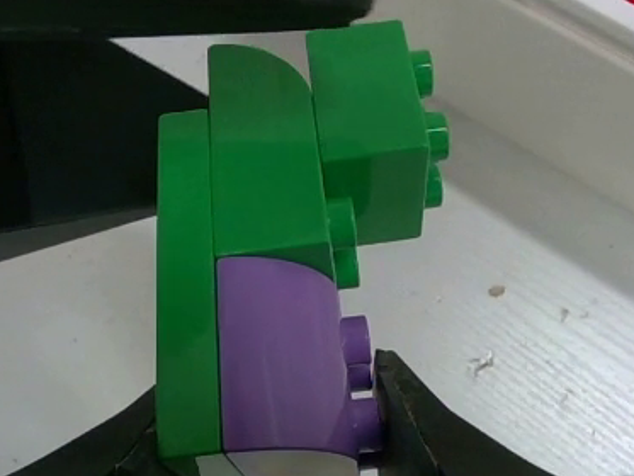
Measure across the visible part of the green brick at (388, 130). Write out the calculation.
True size: about 2.3 cm
Endpoints: (320, 140), (446, 122)
Size in the image = sqrt((446 - 320)^2 + (140 - 122)^2) = 127 px
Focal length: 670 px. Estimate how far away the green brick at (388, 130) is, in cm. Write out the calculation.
Distance from the camera = focal length * true size / size in the image = 670 * 2.3 / 127 = 12.1 cm
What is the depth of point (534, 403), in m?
0.228
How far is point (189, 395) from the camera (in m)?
0.099
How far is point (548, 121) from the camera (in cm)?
22.1
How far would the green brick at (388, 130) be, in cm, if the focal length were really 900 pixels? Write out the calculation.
Distance from the camera = focal length * true size / size in the image = 900 * 2.3 / 127 = 16.3 cm
